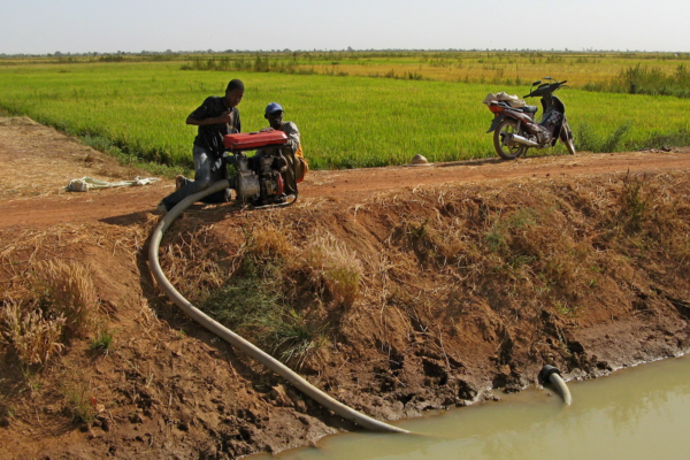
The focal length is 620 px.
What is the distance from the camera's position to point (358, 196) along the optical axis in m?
6.67

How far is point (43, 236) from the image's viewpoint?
17.7ft

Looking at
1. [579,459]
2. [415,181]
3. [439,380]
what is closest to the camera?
[579,459]

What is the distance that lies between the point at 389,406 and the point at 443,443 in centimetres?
53

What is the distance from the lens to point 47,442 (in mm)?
4223

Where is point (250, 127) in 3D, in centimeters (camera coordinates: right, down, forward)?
(-204, -221, 1326)

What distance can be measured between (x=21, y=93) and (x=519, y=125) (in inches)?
872

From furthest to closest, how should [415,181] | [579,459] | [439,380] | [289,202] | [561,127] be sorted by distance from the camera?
[561,127]
[415,181]
[289,202]
[439,380]
[579,459]

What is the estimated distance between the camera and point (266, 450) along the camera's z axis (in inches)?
176

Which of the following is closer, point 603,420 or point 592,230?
point 603,420

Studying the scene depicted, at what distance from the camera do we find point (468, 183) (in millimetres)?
7207

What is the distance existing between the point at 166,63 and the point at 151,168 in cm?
5585

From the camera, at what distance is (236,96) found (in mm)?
6027

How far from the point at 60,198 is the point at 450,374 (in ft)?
15.3

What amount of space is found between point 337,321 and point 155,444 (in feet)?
5.81

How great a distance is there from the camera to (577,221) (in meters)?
6.86

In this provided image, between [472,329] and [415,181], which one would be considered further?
[415,181]

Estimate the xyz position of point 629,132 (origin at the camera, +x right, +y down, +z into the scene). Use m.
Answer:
(5.44, -1.86, 11.81)

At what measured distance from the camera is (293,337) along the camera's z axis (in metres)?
5.15

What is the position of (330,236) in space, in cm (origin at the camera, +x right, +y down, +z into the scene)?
(-14, 6, 584)

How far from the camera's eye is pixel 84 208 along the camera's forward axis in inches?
252

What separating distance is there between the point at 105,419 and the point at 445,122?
1103 centimetres
